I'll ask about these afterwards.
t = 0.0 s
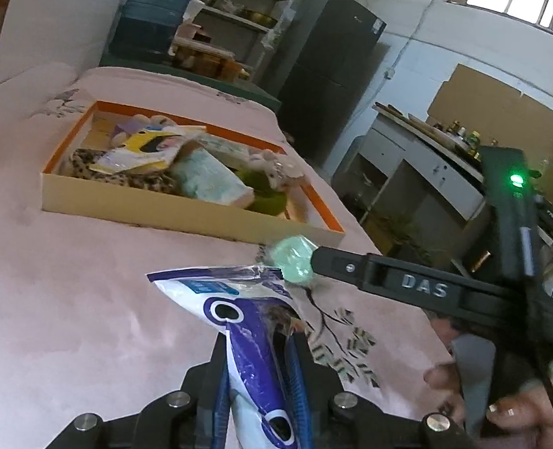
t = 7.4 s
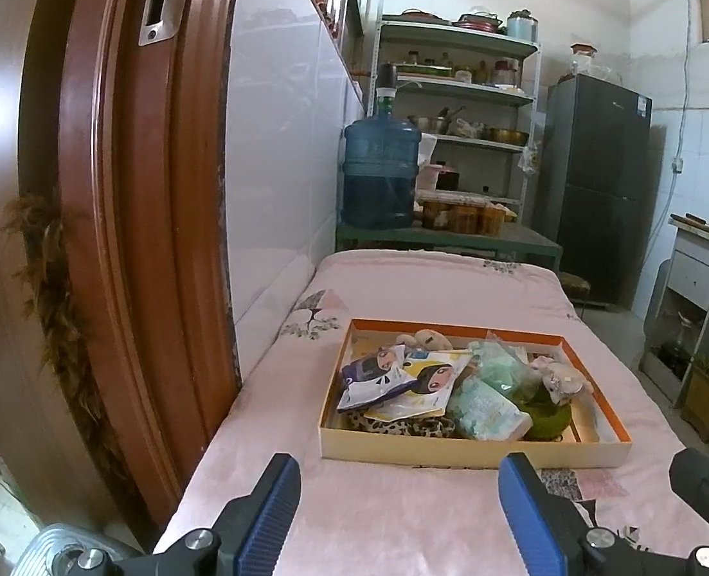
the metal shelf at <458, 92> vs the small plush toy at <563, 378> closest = small plush toy
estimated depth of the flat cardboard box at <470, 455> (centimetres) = 30.6
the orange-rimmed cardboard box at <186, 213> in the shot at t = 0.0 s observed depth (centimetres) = 24.9
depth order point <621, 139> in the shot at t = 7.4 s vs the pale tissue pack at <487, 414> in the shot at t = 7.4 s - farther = point <621, 139> in the shot at t = 7.4 s
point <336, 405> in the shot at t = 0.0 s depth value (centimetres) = 6.8
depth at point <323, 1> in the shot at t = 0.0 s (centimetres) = 186.8
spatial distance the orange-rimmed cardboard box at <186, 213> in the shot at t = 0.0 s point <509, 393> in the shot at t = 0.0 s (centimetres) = 26.4
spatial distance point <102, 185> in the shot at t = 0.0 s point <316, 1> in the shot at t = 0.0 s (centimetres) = 250.8
